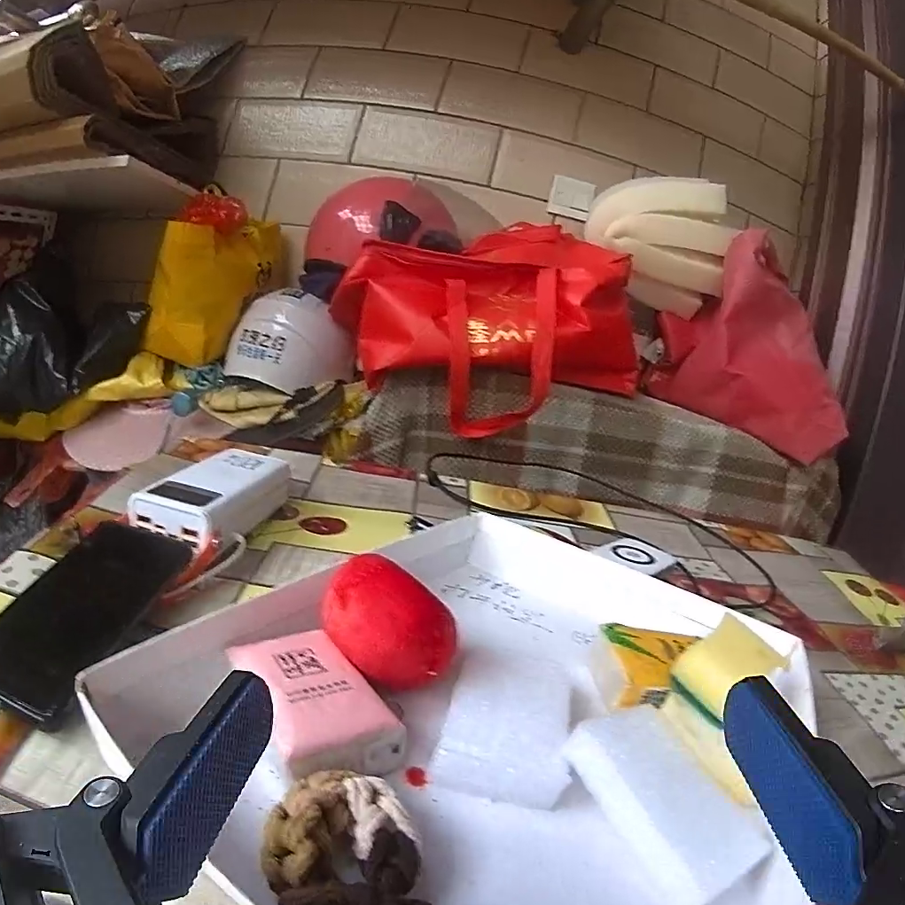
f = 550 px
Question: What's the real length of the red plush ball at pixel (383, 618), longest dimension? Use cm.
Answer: 6.2 cm

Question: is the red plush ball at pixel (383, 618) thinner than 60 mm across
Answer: yes

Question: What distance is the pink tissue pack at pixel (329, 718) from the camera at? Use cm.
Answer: 18.2 cm

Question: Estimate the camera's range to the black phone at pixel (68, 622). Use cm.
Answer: 19.8 cm

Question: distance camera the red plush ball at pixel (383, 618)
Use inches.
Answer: 8.4 in

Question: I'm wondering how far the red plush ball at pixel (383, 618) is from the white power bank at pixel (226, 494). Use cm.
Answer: 19.5 cm

